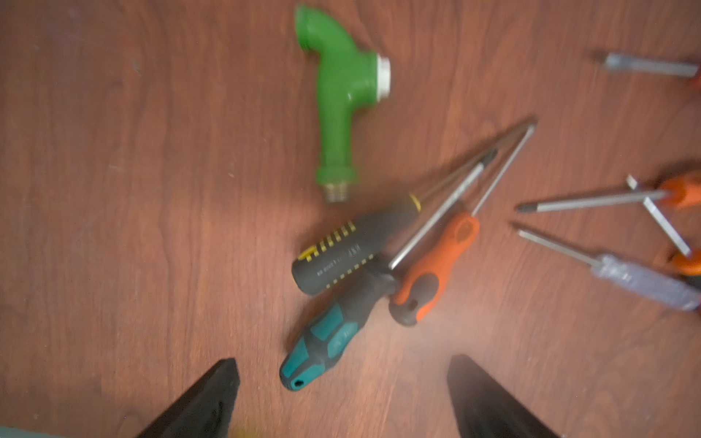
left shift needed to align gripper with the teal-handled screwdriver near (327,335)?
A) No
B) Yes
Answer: B
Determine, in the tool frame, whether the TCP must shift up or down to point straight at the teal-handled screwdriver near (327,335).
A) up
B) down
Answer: B
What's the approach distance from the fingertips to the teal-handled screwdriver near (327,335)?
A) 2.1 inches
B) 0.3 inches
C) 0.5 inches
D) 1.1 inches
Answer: A
